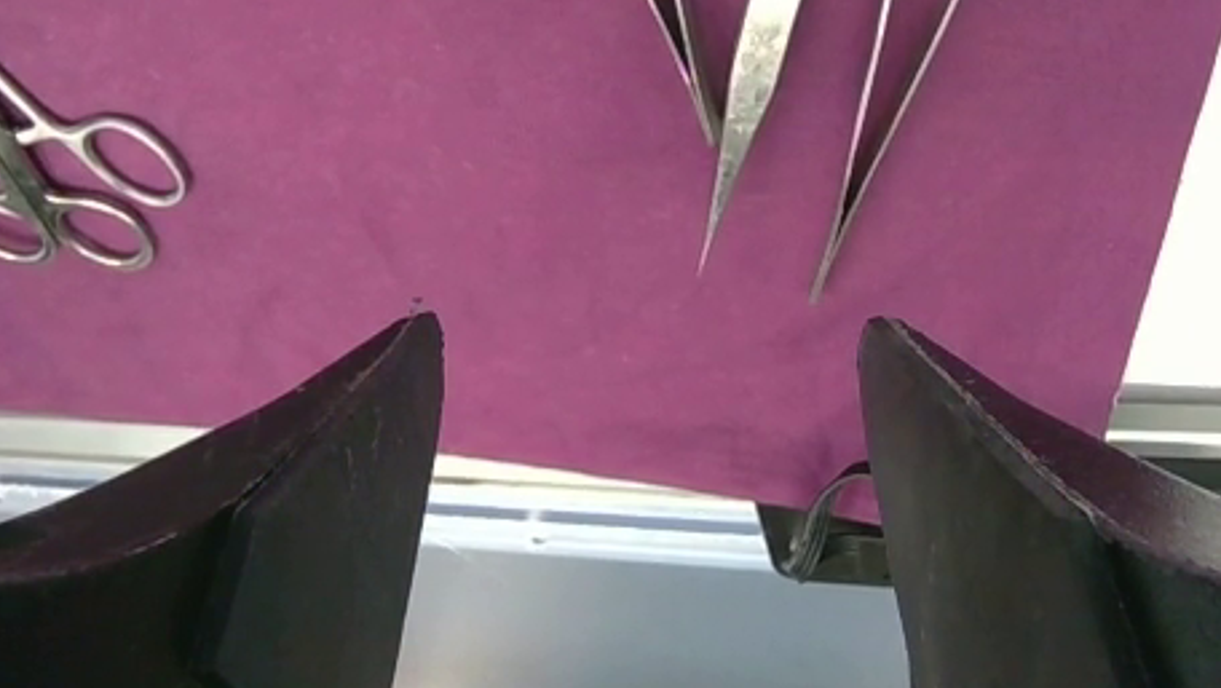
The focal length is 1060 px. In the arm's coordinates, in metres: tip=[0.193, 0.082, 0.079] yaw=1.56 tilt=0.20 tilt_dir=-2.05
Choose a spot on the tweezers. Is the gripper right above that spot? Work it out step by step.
Tweezers: at (670, 9)
Going straight down, the gripper lands at: (716, 44)
Offset right in the image ≈ -0.008 m
Offset up in the image ≈ 0.006 m
Image right, in the arm's axes = (cos(yaw), sin(yaw)) = (cos(1.56), sin(1.56)) = (0.011, 1.000)
Image up, in the arm's axes = (-sin(yaw), cos(yaw)) = (-1.000, 0.011)
Move = offset right · image right + offset up · image up = -0.008 · (0.011, 1.000) + 0.006 · (-1.000, 0.011) = (-0.006, -0.008) m
Target = tip + move = (0.193, 0.082) + (-0.006, -0.008) = (0.187, 0.074) m
Distance to move = √((-0.006)² + (-0.008)²) = 0.010 m
Lined up (within 0.02 m)? 0.010 < 0.02, so yes
